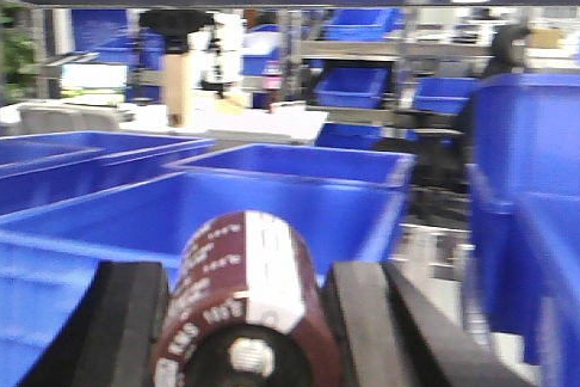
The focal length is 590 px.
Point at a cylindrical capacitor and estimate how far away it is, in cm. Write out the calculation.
Pixel: (250, 295)
Edge pixels: (161, 330), (329, 330)
Span in the image = 329 - 161 = 168 px
Real span ~ 2.8 cm
Depth = focal length * real span / span in the image = 590 * 2.8 / 168 = 9.8 cm
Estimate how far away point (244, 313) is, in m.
0.10
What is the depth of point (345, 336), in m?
0.10
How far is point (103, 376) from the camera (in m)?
0.09
